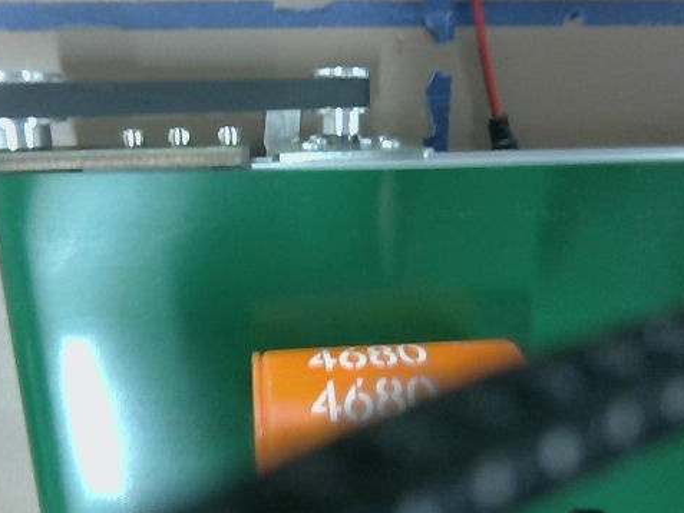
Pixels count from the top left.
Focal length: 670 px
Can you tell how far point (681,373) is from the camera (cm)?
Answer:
17.3 centimetres
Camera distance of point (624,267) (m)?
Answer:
0.235 metres
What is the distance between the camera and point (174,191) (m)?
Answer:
0.212 metres
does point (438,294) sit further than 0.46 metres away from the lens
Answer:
No
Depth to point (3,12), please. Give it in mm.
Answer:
263 millimetres
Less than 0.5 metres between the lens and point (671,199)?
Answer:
Yes
